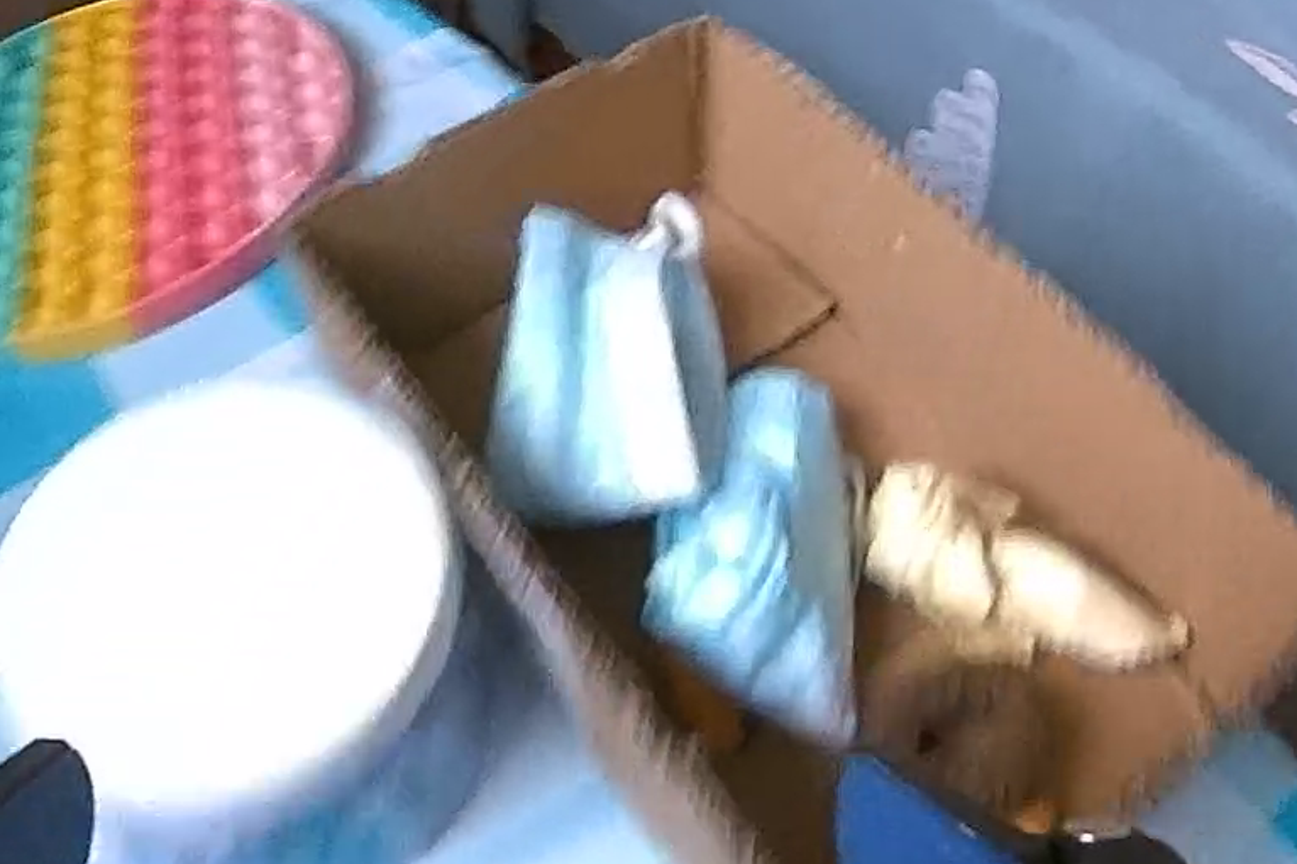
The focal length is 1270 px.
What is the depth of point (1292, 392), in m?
0.567
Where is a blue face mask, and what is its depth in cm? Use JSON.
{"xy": [608, 410], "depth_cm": 29.6}
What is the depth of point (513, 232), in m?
0.349
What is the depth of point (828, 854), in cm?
26.0
